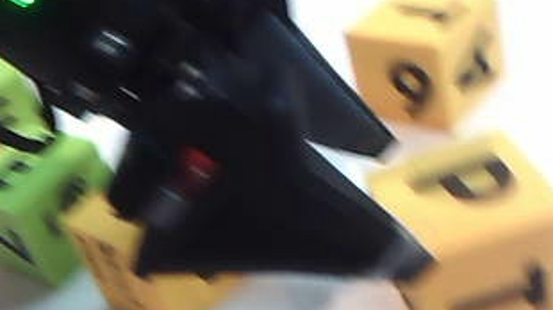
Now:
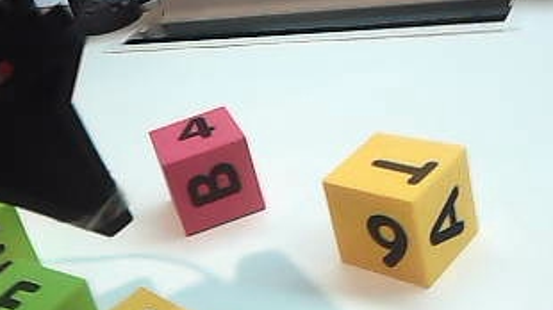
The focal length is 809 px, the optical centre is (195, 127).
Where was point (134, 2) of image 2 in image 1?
out of view
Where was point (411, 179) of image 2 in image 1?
[436, 24]
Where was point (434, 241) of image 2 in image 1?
[460, 87]
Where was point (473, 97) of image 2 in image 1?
out of view
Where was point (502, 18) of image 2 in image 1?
out of view
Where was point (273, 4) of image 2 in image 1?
out of view
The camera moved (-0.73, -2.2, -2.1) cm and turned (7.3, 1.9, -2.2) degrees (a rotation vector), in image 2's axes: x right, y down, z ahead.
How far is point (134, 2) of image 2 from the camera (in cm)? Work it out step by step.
Match in image 1: out of view, so can't triangulate
Estimated depth ≈ 89.3 cm
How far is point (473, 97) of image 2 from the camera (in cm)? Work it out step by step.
Match in image 1: out of view, so can't triangulate
Estimated depth ≈ 53.2 cm
